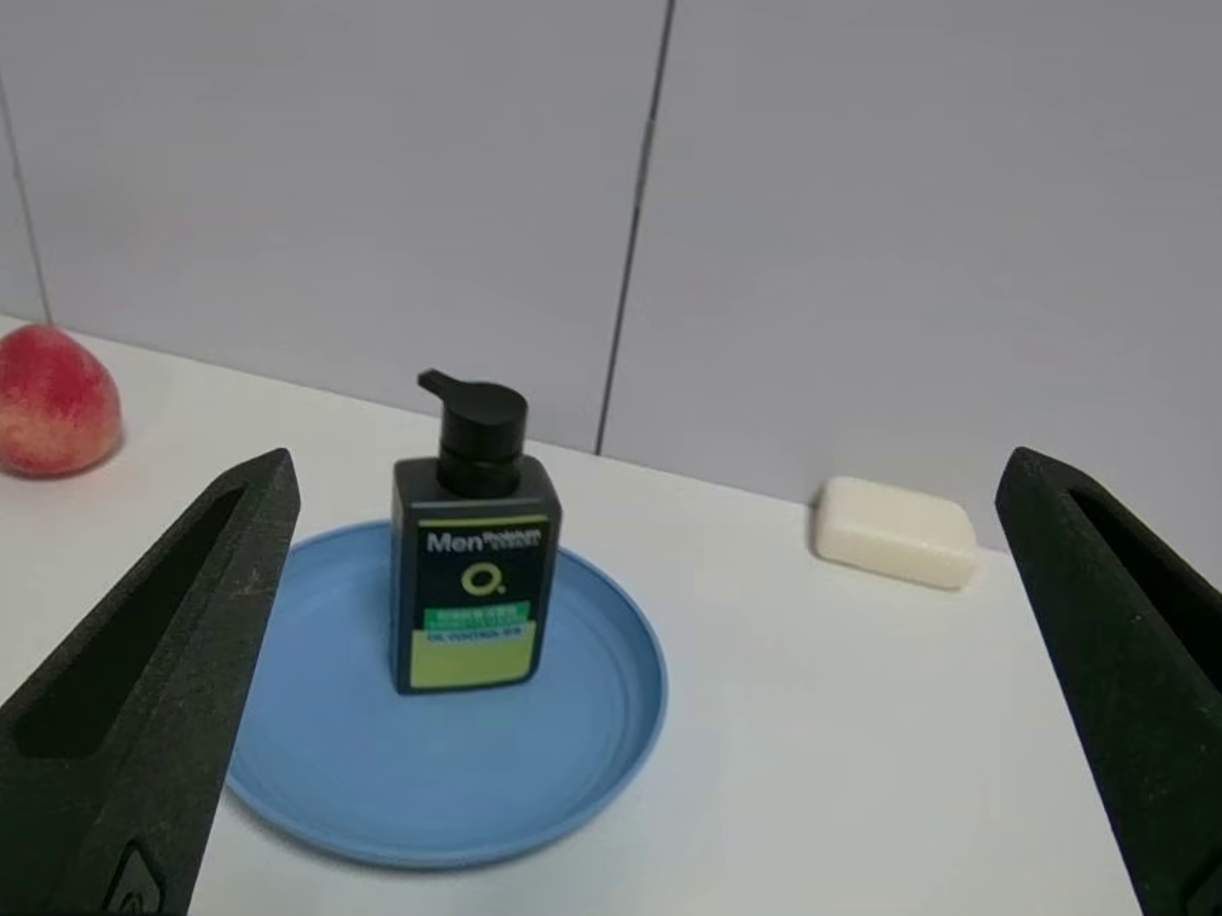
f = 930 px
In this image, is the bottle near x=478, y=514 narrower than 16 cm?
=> Yes
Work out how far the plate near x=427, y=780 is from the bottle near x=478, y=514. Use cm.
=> 11 cm
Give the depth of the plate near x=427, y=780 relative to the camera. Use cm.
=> 37 cm
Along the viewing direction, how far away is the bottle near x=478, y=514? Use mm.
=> 351 mm
